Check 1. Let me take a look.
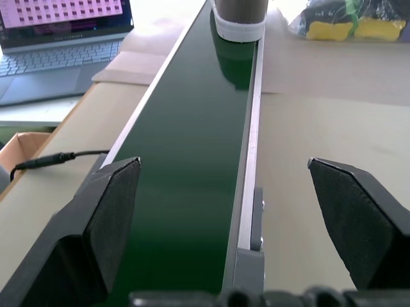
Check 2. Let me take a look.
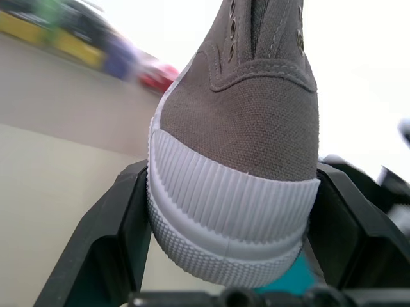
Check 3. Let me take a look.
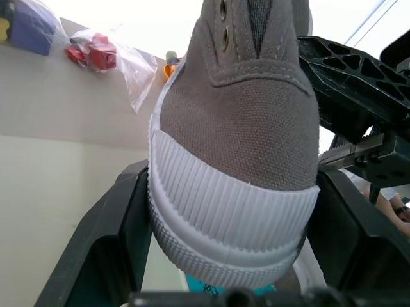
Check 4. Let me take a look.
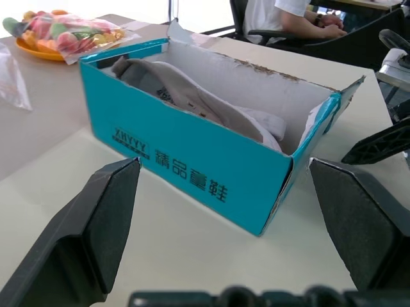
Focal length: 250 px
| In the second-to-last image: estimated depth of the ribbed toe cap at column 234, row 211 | 6 centimetres |
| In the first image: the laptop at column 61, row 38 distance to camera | 60 centimetres |
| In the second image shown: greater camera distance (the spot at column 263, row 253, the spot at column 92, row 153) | The spot at column 92, row 153 |
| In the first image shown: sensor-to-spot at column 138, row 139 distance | 17 centimetres |
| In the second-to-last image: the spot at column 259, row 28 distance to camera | 7 centimetres |
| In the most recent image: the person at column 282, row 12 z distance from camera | 98 centimetres |
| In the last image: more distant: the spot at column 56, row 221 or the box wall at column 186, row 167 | The box wall at column 186, row 167 |
